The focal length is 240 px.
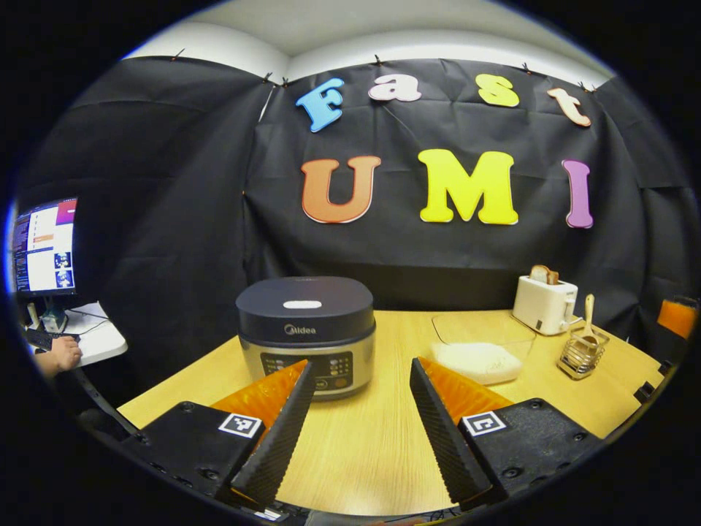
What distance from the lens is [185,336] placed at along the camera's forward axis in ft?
2.227

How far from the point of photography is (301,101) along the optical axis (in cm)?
80.8

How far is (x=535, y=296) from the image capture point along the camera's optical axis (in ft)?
1.561

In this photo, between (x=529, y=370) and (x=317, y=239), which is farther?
(x=317, y=239)

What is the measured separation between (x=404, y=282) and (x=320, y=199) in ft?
1.429

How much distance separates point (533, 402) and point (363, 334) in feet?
0.771

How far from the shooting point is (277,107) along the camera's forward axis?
0.844 metres

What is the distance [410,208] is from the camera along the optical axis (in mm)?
700

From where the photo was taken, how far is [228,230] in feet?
2.680

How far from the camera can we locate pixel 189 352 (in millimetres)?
680

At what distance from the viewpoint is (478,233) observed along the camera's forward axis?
631 millimetres

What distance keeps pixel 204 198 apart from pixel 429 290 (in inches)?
35.55

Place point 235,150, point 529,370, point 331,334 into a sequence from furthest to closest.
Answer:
point 235,150 > point 529,370 > point 331,334

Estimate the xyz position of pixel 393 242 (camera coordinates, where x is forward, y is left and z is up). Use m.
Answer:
(0.724, -0.135, 0.073)

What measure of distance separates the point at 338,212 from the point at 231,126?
2.262 feet

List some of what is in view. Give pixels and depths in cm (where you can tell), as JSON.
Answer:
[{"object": "wire chopstick holder", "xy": [579, 354]}, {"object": "wooden spoon", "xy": [588, 314]}, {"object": "monitor", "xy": [43, 245]}, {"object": "white toaster", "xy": [543, 303], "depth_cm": 43.6}, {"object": "dark-lidded rice cooker", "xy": [305, 332], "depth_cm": 25.5}]

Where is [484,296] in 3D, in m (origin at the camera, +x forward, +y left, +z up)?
(0.669, -0.443, -0.126)

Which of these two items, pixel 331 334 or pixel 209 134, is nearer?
pixel 331 334
